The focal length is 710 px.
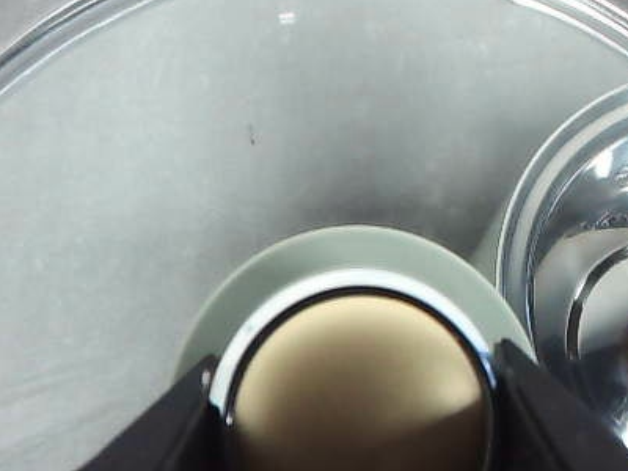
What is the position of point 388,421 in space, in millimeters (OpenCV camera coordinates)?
(11, 27, 106)

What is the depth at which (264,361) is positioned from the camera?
4.31 inches

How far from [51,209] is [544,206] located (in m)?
0.33

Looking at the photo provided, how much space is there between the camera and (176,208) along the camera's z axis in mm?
476

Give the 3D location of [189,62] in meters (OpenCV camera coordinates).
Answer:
(-0.088, -0.122, 0.504)

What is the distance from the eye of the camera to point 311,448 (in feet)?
0.34

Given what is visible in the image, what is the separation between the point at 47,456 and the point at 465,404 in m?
0.38

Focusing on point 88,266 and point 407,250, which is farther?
point 88,266

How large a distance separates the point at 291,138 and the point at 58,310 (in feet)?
0.60

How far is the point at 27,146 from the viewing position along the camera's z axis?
0.50m

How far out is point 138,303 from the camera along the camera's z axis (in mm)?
451

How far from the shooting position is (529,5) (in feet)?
0.59

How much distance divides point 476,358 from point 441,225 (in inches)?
14.06

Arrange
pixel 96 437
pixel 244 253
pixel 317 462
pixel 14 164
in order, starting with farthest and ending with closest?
pixel 14 164 > pixel 244 253 > pixel 96 437 > pixel 317 462

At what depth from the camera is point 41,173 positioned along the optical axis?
49.1cm

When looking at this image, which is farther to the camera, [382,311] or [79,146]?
[79,146]

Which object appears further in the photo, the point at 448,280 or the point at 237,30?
the point at 237,30

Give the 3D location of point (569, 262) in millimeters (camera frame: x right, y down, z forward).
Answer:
(137, 15, 377)

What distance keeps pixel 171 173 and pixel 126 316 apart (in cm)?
9.9

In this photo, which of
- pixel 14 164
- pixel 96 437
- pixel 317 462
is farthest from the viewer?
pixel 14 164

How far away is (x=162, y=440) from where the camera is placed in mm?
95

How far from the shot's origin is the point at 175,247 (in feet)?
1.52
